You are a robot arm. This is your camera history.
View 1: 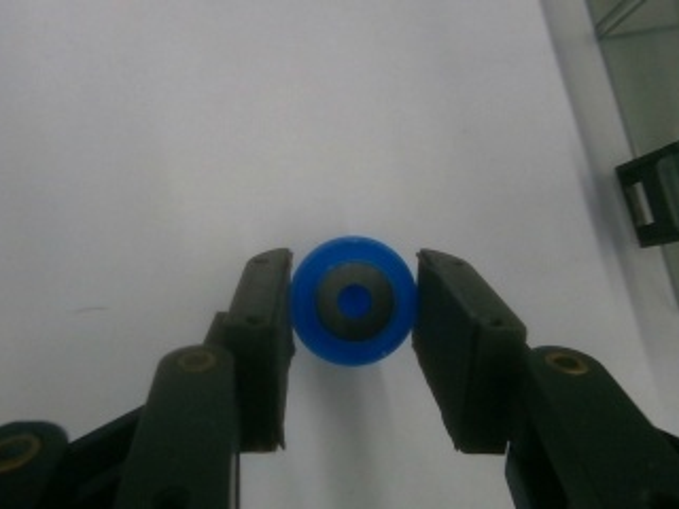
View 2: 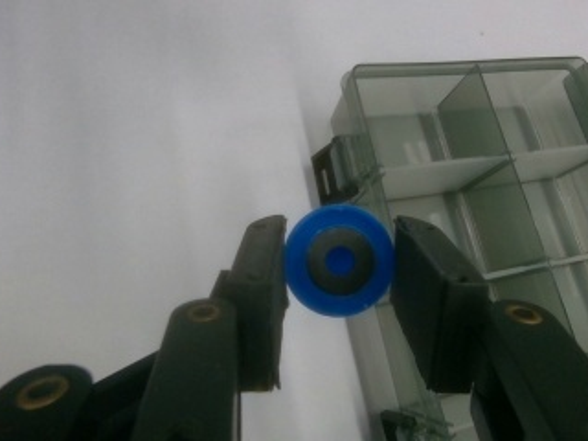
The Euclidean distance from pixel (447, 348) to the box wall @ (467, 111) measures 15.9 centimetres.
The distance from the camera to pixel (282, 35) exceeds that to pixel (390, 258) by 13.2 centimetres.
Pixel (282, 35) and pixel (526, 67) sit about 12.7 centimetres from each other.
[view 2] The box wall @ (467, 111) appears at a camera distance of 19.6 centimetres.
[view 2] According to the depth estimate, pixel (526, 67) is 19.5 centimetres from the camera.
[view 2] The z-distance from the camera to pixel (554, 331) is 6.0 centimetres.
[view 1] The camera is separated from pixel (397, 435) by 13.4 centimetres.
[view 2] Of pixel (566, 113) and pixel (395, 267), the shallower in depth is pixel (395, 267).
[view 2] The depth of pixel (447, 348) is 7.0 centimetres.
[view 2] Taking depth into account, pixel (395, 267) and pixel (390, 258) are 0.4 centimetres apart.
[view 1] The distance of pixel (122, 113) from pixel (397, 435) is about 12.3 centimetres.
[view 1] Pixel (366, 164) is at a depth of 14.2 centimetres.
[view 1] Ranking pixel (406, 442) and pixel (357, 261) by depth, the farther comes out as pixel (406, 442).
